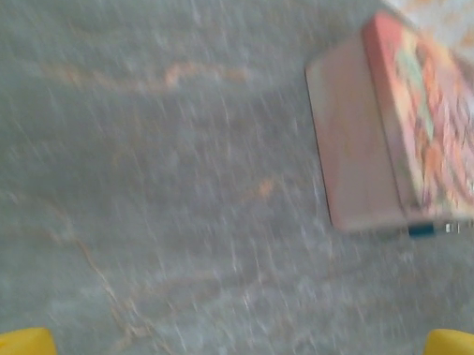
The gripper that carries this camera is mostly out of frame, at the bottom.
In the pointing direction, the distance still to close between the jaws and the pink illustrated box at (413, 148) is 21.2 cm.
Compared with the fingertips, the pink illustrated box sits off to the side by 13.6 cm to the right.
